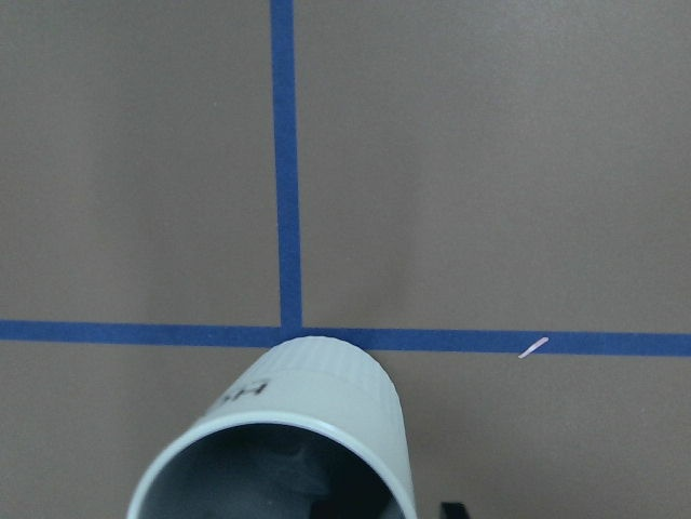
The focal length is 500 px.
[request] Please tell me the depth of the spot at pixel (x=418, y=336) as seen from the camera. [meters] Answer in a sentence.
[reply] The depth at the spot at pixel (x=418, y=336) is 0.223 m.
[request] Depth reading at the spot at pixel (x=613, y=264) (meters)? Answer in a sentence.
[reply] The depth of the spot at pixel (x=613, y=264) is 0.213 m.
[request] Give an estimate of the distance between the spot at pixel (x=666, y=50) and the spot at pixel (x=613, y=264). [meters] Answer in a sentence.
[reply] The vector from the spot at pixel (x=666, y=50) to the spot at pixel (x=613, y=264) has a length of 0.090 m.
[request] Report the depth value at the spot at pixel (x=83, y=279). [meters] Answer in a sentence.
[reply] The estimated depth of the spot at pixel (x=83, y=279) from the camera is 0.235 m.
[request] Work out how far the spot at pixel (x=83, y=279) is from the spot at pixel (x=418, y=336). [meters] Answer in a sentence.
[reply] The spot at pixel (x=83, y=279) and the spot at pixel (x=418, y=336) sit about 0.158 m from each other.
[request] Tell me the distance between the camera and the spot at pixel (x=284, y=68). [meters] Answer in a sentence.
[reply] Measured from the camera, the spot at pixel (x=284, y=68) is 0.218 m away.
